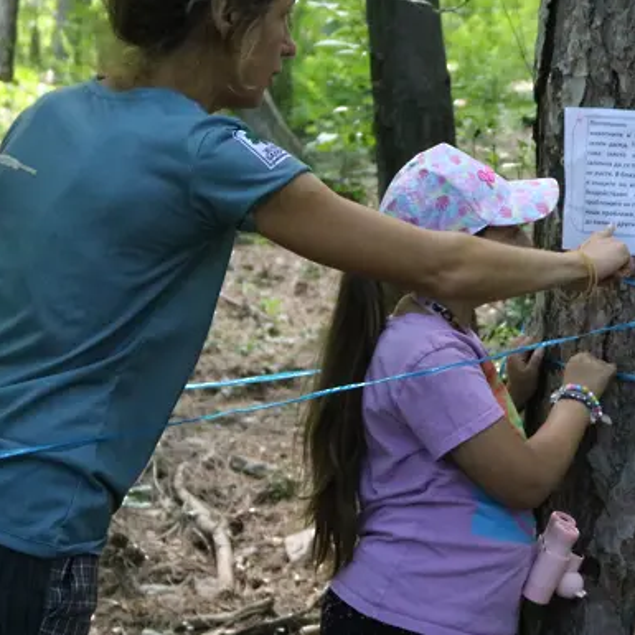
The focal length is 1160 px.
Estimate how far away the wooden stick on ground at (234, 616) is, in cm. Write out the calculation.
Edges: (184, 628), (274, 606)
True span: about 33.1 cm
Apparent span = sqrt((274 - 184)^2 + (628 - 606)^2) = 93 px
Depth = focal length * true span / apparent span = 1160 * 33.1 / 93 = 412.9 cm
